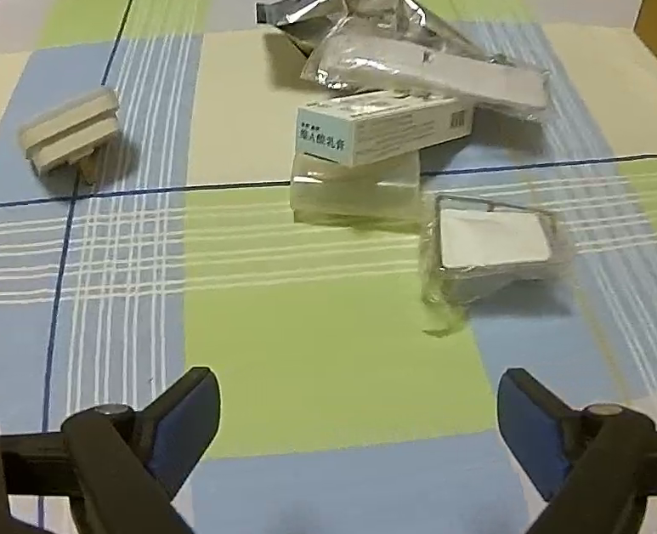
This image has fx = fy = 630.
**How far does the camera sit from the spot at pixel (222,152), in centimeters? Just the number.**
39.6

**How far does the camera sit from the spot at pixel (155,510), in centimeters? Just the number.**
7.3

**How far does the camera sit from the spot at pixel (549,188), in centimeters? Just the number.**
38.7

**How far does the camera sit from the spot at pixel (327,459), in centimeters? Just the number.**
27.8

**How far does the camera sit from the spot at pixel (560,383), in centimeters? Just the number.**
30.3

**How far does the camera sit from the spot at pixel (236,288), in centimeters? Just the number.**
33.5

